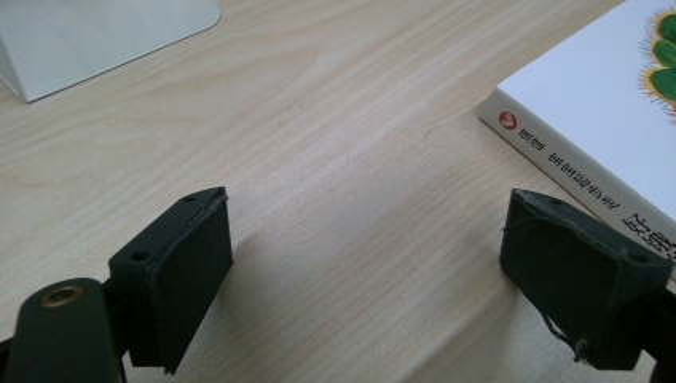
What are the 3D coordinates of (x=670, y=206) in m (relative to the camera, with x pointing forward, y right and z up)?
(0.094, 0.091, -0.004)

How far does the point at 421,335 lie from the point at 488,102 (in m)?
0.08

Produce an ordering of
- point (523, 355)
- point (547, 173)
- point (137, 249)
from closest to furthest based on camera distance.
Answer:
point (137, 249) → point (523, 355) → point (547, 173)

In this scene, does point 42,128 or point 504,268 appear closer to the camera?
point 504,268

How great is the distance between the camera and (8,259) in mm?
101

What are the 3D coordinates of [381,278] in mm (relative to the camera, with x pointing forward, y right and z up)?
(99, 12, -25)

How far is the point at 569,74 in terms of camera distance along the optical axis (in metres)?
0.12

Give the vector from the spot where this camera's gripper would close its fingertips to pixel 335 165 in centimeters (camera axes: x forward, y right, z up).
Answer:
(0.3, -1.0, 1.6)

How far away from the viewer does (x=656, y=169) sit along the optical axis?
9.9 centimetres

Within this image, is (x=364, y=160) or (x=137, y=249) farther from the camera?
(x=364, y=160)

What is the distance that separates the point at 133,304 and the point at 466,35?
154mm

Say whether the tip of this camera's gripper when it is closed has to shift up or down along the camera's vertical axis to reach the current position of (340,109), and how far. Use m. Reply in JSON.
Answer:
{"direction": "up", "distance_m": 0.038}

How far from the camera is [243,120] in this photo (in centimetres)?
12.6

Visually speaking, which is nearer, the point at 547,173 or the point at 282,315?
the point at 282,315

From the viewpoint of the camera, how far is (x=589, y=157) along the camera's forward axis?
10.2 centimetres

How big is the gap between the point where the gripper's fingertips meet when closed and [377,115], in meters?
0.04

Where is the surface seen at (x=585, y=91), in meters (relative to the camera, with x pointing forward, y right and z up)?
(0.113, 0.081, 0.033)

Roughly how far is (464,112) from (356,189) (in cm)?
5.2

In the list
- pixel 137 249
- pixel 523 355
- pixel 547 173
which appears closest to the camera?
pixel 137 249

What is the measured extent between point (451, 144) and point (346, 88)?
45 millimetres

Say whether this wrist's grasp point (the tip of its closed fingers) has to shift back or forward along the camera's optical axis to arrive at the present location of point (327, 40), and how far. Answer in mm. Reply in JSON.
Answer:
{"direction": "forward", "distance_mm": 33}

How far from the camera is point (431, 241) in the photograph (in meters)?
0.10

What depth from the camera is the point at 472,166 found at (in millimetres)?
117

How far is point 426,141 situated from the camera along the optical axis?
0.400 feet

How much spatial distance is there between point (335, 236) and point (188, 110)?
0.242 ft

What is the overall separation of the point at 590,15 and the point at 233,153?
16.9 cm

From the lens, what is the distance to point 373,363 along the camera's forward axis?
0.09 metres
